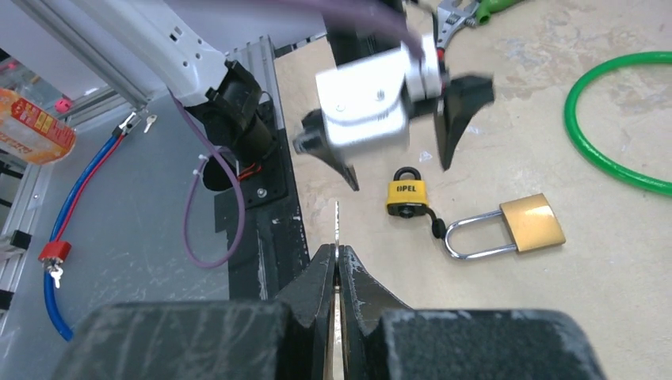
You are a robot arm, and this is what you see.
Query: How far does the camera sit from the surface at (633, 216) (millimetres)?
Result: 338
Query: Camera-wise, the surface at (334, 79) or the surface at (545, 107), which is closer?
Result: surface at (334, 79)
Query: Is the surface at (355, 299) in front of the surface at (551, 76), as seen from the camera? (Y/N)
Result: Y
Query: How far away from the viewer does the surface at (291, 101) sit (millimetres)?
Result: 584
